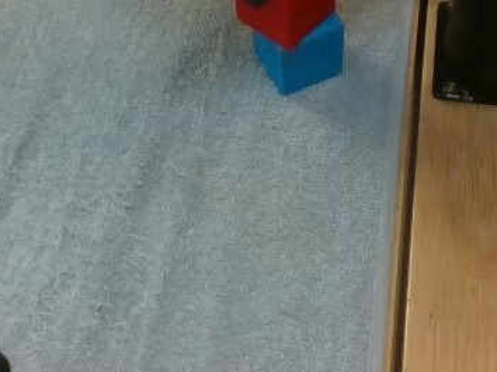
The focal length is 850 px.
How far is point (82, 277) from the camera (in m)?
0.441
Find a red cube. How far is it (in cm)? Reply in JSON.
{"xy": [298, 4], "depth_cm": 44.7}
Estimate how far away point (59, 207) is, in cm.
46.6
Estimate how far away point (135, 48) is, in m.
0.531
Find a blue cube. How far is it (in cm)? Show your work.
Pixel: (315, 61)
Edge pixels: (263, 64), (343, 47)
Size in the image = sqrt((343 - 263)**2 + (64 - 47)**2) = 82 px
Physical size ~ 4.7 cm
Distance = focal length * physical size / size in the image = 850 * 4.7 / 82 = 48.7 cm
